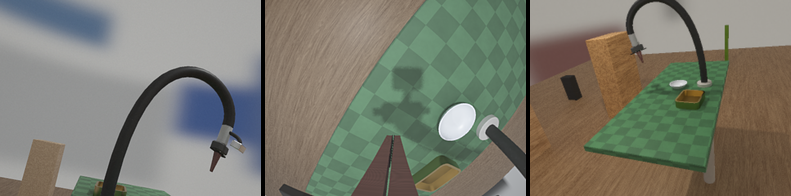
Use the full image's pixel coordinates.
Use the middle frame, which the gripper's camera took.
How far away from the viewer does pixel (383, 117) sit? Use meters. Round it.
approximately 0.31 meters
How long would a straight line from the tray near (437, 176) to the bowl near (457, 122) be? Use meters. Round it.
approximately 0.25 meters
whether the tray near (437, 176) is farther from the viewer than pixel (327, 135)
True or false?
false
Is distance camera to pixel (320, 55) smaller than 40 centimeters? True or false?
false
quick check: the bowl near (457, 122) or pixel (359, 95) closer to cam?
pixel (359, 95)
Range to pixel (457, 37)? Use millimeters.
approximately 257 millimeters
